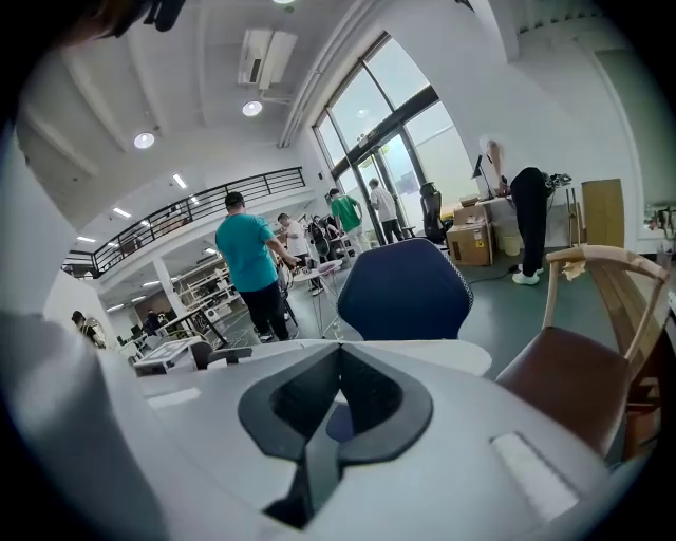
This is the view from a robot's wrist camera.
Quick check: how far is the spot at column 376, row 238 from the blue chair located at column 407, row 284?

3.65 m

I need to know which is nearer the camera, the spot at column 317, row 151 or the spot at column 454, row 308.

The spot at column 454, row 308

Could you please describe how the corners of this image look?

Dark, from the fisheye lens.

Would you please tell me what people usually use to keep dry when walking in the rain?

An umbrella or a raincoat.

Work out how far the blue chair located at column 407, row 284 is from the camera's viewpoint.

0.48 m

Does the spot at column 473, row 154 appear closer to the camera than the spot at column 425, row 181 in this picture?

Yes

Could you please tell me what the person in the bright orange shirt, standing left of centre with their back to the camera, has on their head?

A dark cap, but the shirt is teal.

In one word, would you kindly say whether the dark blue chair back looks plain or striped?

Plain

